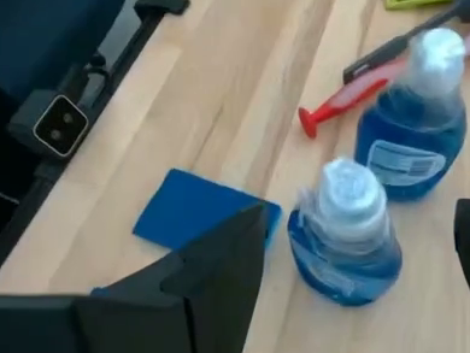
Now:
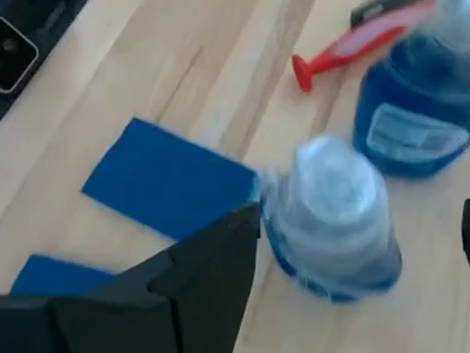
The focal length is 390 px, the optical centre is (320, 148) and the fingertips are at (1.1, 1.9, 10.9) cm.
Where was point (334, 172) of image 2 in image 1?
[350, 175]
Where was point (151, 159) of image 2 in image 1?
[189, 202]
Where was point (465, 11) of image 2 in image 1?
[426, 69]
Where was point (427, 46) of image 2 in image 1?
[403, 94]
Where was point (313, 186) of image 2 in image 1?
[337, 184]
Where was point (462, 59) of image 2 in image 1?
[429, 101]
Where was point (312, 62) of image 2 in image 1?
[315, 112]
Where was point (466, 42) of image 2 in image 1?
[431, 90]
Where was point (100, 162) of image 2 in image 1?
[146, 207]
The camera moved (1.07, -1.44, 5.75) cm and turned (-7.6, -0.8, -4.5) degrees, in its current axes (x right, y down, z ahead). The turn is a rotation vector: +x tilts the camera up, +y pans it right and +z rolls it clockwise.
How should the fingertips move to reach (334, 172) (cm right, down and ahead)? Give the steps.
Match in image 1: (350, 175)
Lens distortion: small
With the camera's turn undone = (350, 175) rotated by (7.6, 0.8, 4.5) degrees = (355, 126)
Disparity in y = 126 - 172 = -46 px
Pixels from centre = 126 - 148 = -22 px
Depth = (focal length · move down - pixels from centre · move ahead) / disparity = (390 · (-1.44) - (-22) · 5.75) / (-46) = (-561.6 - (-126.5)) / (-46) = -435.1 / (-46) = 9.5 cm
Right of the camera = (x - centre x) · depth / focal length = (334 - 320) · 9.5 / 390 = 0.3 cm
Down from the camera = (y - centre y) · depth / focal length = (172 - 148) · 9.5 / 390 = 0.6 cm
Offset = (right, down, depth) - fingertips = (0.3, 0.6, 9.5) - (1.1, 1.9, 10.9) = (-0.8, -1.3, -1.4) cm
If I closed now, would that point be between the fingertips? maybe
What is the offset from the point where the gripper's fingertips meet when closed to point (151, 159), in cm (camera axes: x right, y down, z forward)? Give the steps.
Match in image 1: (189, 202)
Lens distortion: small
With the camera's turn undone = (189, 202) rotated by (7.6, 0.8, 4.5) degrees = (194, 140)
Disparity in x = 194 - 151 = 43 px
Pixels from centre = 194 - 320 = -126 px
Depth = (focal length · move right - pixels from centre · move ahead) / disparity = (390 · 1.07 - (-126) · 5.75) / 43 = (417.3 - (-724.5)) / 43 = 1141.8 / 43 = 26.6 cm
Right of the camera = (x - centre x) · depth / focal length = (151 - 320) · 26.6 / 390 = -11.5 cm
Down from the camera = (y - centre y) · depth / focal length = (159 - 148) · 26.6 / 390 = 0.8 cm
Offset = (right, down, depth) - fingertips = (-11.5, 0.8, 26.6) - (1.1, 1.9, 10.9) = (-12.6, -1.1, 15.7) cm
If I closed now, would that point be between the fingertips? no
